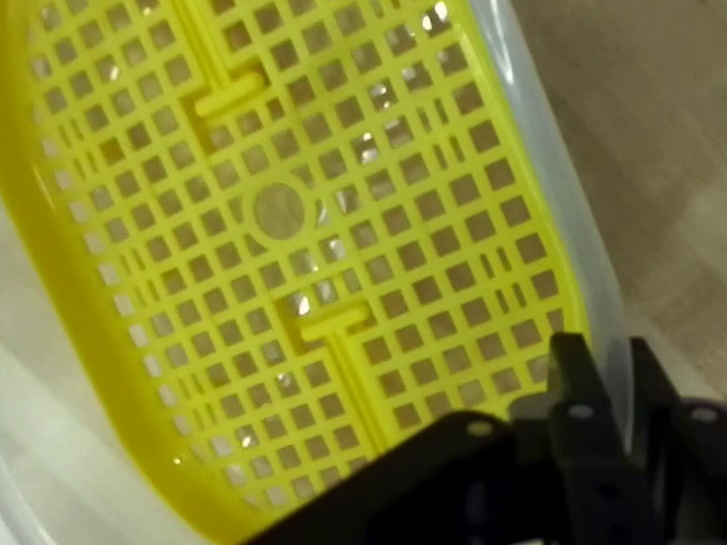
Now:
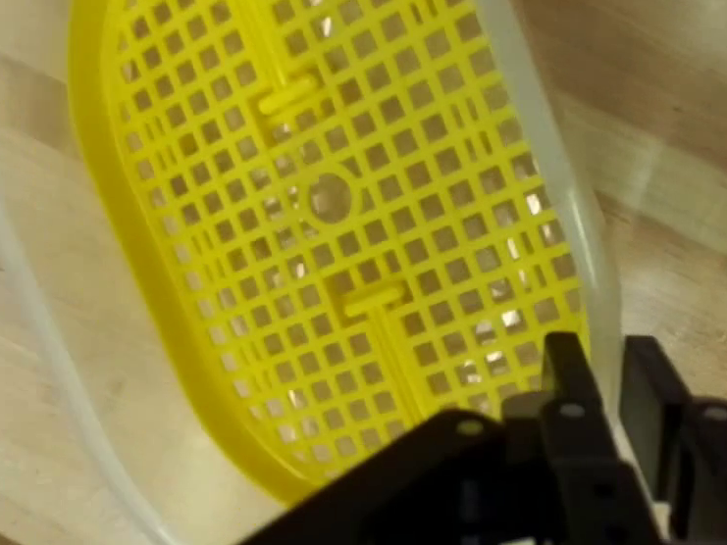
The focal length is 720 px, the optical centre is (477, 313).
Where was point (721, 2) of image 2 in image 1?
out of view
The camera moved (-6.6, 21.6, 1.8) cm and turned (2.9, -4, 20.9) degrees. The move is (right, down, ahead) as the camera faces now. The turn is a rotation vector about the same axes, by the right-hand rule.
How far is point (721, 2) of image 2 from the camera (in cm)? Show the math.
Same point in image 1: out of view, so can't triangulate
Depth by eye ~ 24.5 cm
